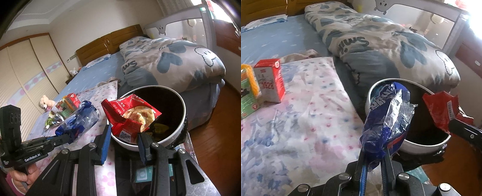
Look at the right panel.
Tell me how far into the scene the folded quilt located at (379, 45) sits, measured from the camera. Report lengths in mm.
456 millimetres
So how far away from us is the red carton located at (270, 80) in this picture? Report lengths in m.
0.203 metres
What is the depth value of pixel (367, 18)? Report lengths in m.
0.976 metres
